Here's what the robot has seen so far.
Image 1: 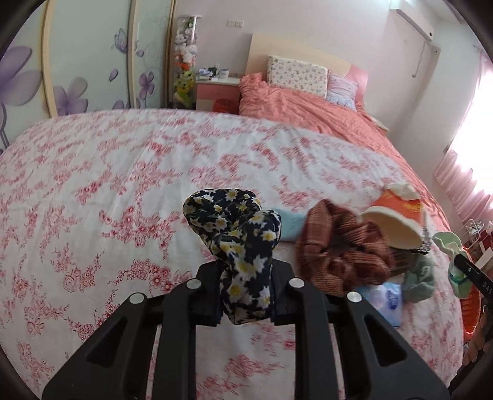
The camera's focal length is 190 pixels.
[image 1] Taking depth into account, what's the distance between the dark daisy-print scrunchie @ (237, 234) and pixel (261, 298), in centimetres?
3.2
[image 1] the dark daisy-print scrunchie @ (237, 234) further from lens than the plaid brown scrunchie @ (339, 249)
No
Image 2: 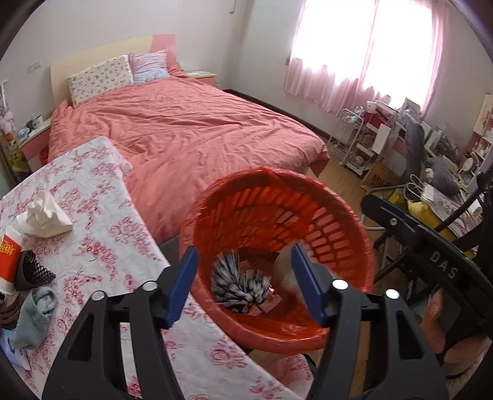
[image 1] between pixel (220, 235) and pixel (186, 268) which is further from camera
pixel (186, 268)
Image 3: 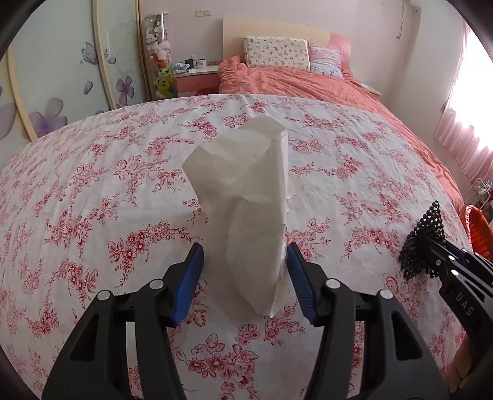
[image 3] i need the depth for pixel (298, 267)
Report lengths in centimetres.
8.9
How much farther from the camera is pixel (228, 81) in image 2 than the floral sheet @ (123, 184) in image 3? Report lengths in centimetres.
205.6
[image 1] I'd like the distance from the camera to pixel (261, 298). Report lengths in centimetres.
7.3
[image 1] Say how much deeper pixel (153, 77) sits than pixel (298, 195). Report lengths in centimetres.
95.1
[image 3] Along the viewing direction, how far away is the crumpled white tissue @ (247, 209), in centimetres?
8.6
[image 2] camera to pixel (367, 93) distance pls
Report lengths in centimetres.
125.1
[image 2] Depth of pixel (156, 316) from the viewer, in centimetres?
5.6
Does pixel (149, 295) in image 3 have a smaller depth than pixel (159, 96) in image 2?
Yes
